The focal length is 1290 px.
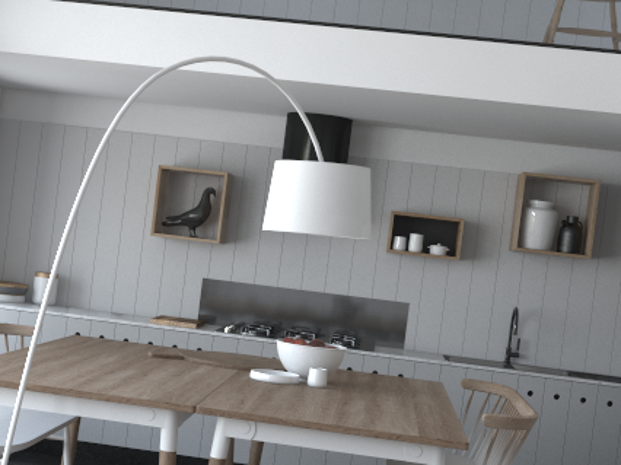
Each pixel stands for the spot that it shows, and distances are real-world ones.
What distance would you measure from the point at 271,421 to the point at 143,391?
1.74 feet

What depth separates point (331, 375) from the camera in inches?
239

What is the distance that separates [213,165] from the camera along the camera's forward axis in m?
8.39

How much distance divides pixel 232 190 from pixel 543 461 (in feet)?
8.47

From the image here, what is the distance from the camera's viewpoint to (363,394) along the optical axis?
17.8ft

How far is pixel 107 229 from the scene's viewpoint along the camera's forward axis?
8.42m

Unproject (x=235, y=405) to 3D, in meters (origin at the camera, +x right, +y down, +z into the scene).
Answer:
(-0.27, 0.62, 4.55)

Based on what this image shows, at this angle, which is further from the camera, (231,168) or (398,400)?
(231,168)

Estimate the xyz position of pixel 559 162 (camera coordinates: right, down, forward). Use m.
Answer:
(1.56, -0.44, 8.28)

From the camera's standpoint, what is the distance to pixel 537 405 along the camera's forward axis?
25.2 ft

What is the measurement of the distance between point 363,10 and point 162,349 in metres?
1.97

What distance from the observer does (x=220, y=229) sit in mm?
8089

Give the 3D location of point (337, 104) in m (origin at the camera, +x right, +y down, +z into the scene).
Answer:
(0.14, -0.72, 7.31)

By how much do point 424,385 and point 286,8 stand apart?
2019mm

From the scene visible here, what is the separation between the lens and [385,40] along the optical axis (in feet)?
21.1

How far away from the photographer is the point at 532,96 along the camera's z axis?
252 inches

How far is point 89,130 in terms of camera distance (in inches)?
333

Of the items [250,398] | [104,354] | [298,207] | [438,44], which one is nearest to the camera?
[250,398]

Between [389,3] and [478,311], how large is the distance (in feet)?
8.22

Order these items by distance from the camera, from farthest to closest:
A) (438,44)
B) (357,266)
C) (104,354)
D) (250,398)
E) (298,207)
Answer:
(357,266) → (438,44) → (104,354) → (298,207) → (250,398)

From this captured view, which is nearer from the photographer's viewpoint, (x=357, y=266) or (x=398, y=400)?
(x=398, y=400)

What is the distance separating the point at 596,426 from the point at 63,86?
384cm

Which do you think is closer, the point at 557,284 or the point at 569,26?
the point at 569,26
